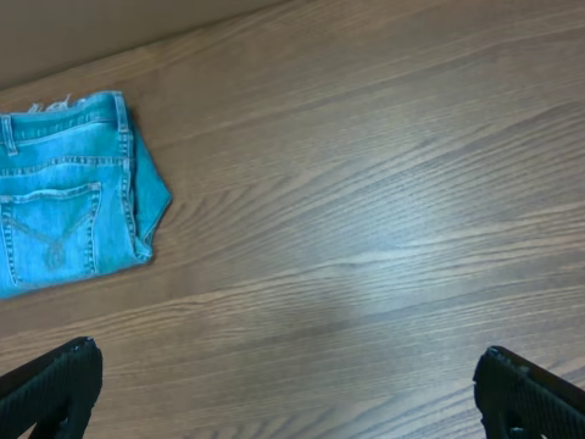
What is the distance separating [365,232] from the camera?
0.486 metres

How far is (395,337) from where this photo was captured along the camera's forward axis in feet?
1.503

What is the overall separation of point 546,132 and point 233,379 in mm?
483

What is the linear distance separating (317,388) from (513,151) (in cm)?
36.8

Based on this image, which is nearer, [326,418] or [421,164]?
[326,418]

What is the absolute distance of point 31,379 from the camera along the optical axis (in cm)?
7.1

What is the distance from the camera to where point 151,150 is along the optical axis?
550mm

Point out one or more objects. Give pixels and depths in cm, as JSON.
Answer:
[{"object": "folded light-blue denim jeans", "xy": [65, 189], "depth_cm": 49.5}, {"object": "brown wooden tabletop", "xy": [412, 209], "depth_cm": 48.3}, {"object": "plain tan wall", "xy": [45, 35], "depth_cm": 52.4}]

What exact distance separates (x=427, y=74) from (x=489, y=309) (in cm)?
30.1

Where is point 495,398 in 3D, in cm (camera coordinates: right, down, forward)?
(4.5, 4.0, 8.7)

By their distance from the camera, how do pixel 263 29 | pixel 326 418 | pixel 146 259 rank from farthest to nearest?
1. pixel 263 29
2. pixel 146 259
3. pixel 326 418

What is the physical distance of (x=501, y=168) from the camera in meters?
0.477

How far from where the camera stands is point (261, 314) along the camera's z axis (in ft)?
1.592

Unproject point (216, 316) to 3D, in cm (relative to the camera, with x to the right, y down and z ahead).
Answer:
(-9.5, 12.1, 49.3)

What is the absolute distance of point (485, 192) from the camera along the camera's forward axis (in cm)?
47.5

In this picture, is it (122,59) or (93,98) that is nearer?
(93,98)

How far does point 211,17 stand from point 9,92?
0.338m

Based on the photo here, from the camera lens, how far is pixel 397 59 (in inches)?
20.60
